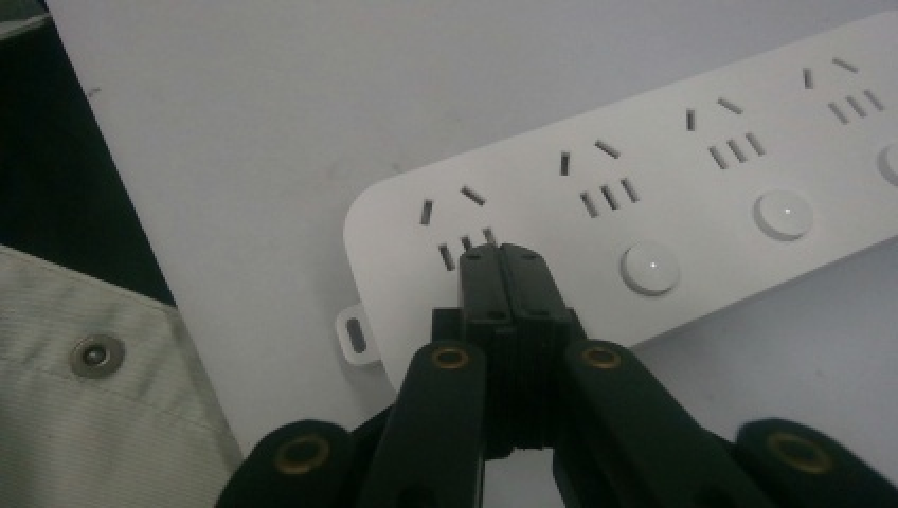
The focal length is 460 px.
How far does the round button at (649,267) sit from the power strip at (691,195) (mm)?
27

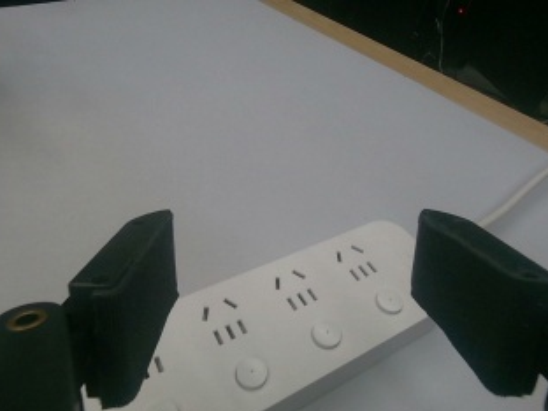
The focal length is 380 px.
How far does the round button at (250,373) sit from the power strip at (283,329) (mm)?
28

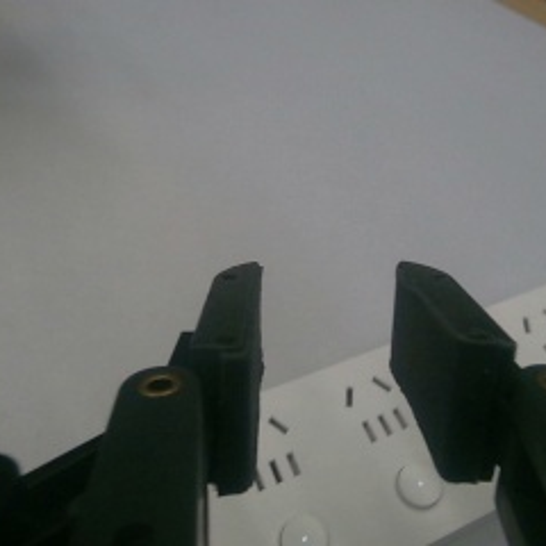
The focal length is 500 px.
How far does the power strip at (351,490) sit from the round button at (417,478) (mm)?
22

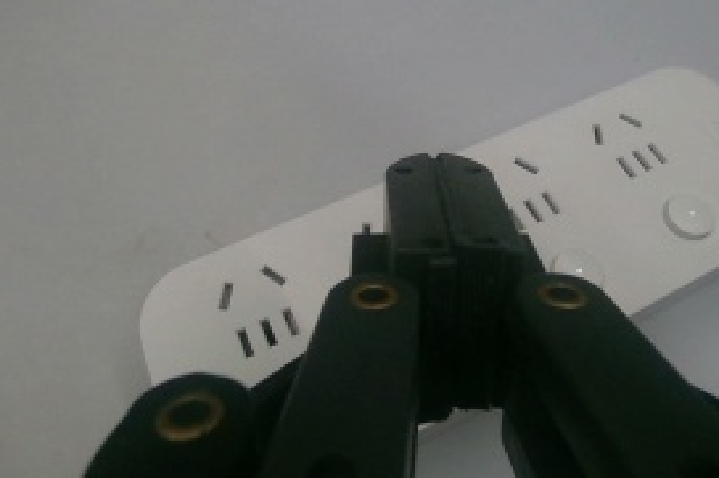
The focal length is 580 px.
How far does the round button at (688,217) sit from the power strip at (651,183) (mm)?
15

